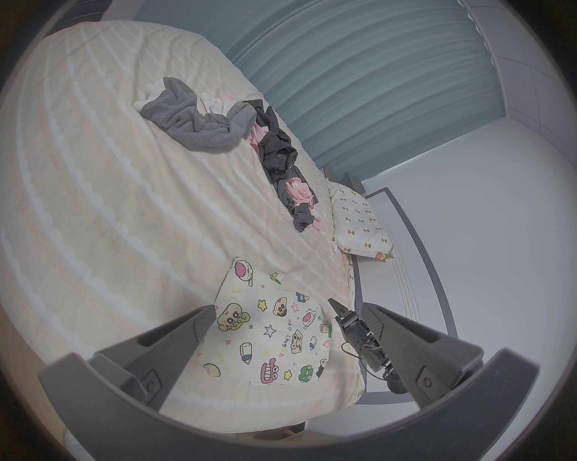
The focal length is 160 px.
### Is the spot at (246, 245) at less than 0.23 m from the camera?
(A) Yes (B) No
(B) No

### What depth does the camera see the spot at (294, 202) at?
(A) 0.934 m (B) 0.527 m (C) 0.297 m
(B) 0.527 m

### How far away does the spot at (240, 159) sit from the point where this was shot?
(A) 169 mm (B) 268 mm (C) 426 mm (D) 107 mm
(C) 426 mm

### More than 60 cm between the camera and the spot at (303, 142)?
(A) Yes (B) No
(A) Yes

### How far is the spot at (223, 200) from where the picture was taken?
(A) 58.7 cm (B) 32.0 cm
(B) 32.0 cm

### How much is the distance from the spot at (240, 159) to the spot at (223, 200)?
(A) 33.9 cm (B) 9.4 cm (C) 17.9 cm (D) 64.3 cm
(C) 17.9 cm

